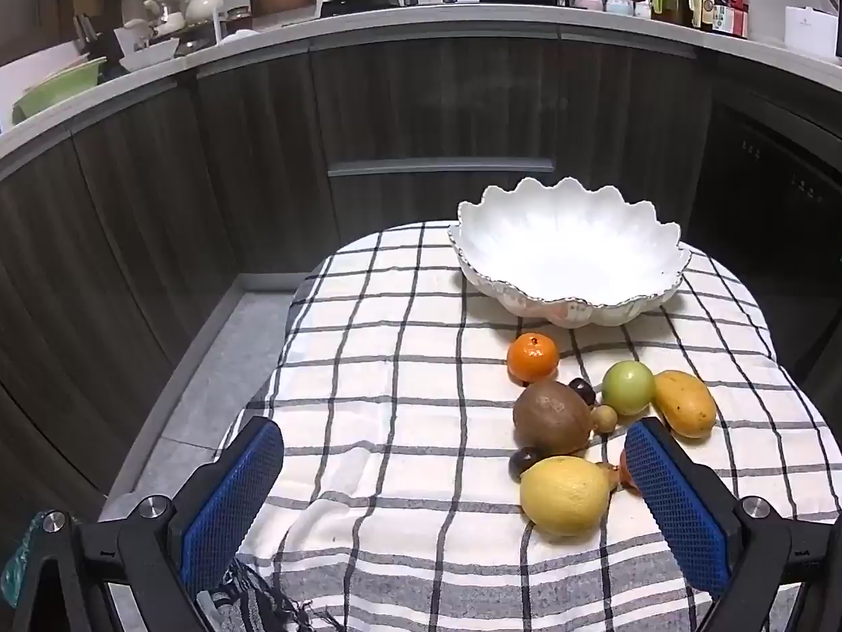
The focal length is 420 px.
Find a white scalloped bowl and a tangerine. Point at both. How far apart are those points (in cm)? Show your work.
White scalloped bowl: pixel (569, 255), depth ≈ 54.7 cm
Tangerine: pixel (531, 356), depth ≈ 36.4 cm
Gap across the image ≈ 14.1 cm
Depth gap = 54.7 − 36.4 = 18.3 cm
Straight-line distance = √(gap across the image² + depth gap²) = √(14.1² + 18.3²) = 23.1 cm
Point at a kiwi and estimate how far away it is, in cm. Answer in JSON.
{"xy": [550, 416], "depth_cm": 29.6}
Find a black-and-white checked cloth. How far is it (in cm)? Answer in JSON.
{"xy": [393, 520], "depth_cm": 27.2}
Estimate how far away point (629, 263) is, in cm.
50.9
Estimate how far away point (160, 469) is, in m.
0.771
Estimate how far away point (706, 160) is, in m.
0.880
